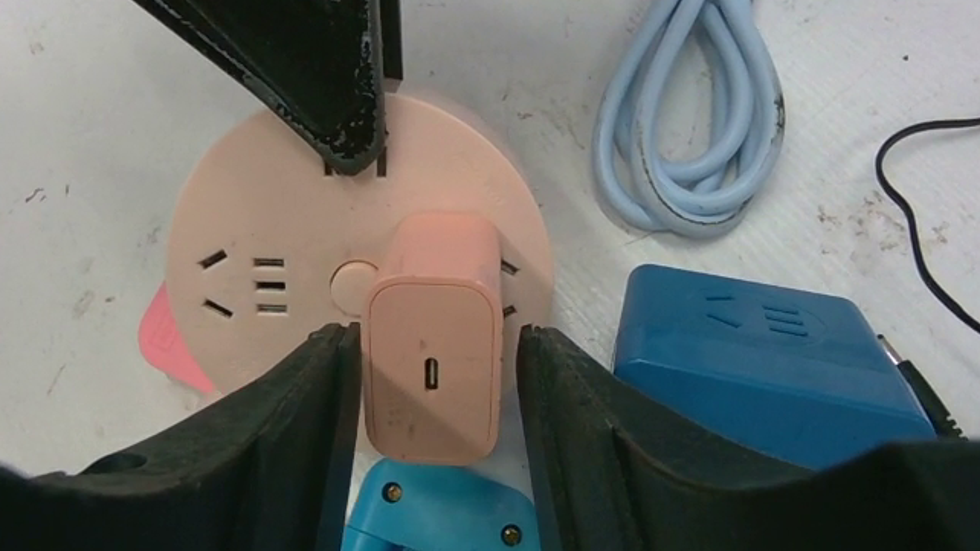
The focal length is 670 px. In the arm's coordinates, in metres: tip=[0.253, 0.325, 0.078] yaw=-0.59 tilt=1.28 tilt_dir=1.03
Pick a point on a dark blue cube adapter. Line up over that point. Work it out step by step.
Dark blue cube adapter: at (754, 356)
Where the gripper would land: (438, 337)
Gap right in the image: about 0.066 m
Gap up in the image: about -0.007 m
Image right, in the arm's axes = (cos(yaw), sin(yaw)) = (cos(-0.59), sin(-0.59)) = (0.831, -0.556)
Image up, in the arm's axes = (-sin(yaw), cos(yaw)) = (0.556, 0.831)
Move = gap right * image right + gap up * image up = 0.066 * (0.831, -0.556) + (-0.007) * (0.556, 0.831) = (0.051, -0.043) m
New position = tip + move = (0.253, 0.325) + (0.051, -0.043) = (0.304, 0.282) m
Length of the move = sqrt(0.051^2 + (-0.043)^2) = 0.067 m
Lined up before the move (within 0.02 m)? 0.067 >= 0.02, so no
